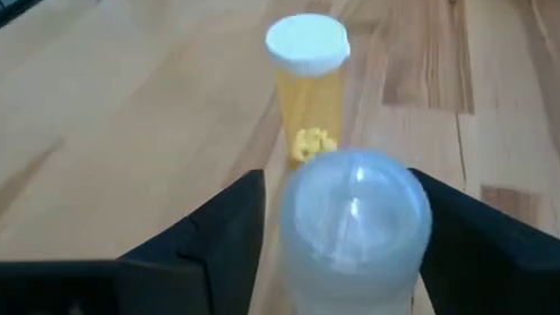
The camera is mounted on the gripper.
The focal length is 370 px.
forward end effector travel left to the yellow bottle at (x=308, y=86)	0.8 in
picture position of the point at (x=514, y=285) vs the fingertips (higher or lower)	lower
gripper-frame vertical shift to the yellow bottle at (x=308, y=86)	up 0.9 in
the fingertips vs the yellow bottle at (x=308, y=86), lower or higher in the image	lower
